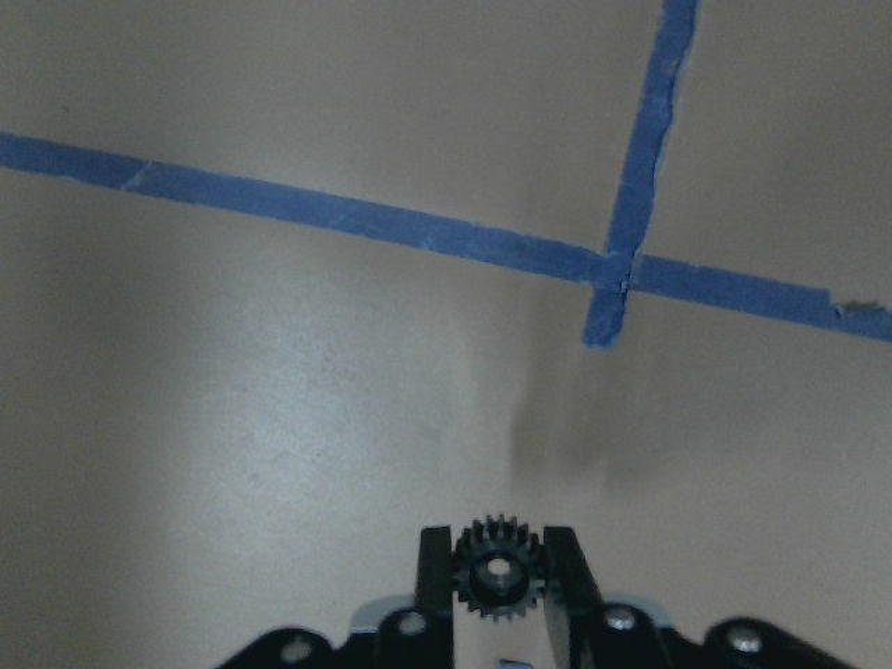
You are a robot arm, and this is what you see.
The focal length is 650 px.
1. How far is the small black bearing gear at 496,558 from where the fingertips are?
0.9 cm
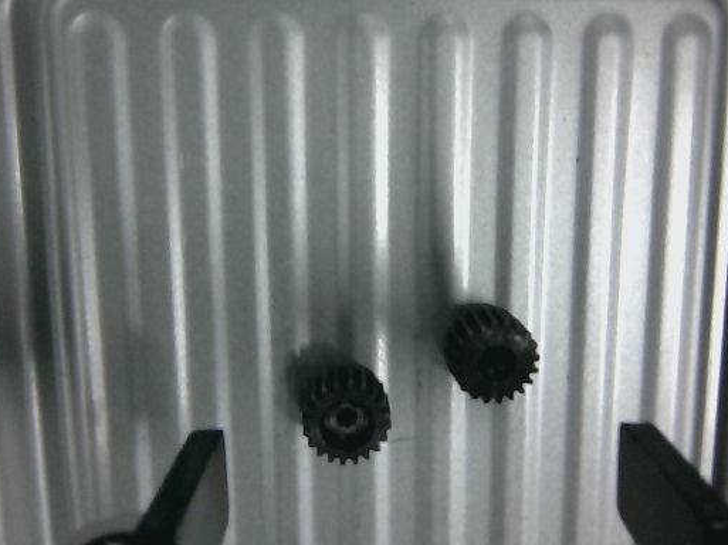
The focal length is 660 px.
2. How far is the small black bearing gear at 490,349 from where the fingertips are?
2.9 cm
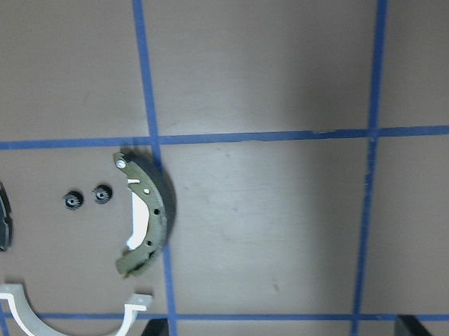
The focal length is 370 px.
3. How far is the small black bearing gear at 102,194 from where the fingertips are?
37.1 cm
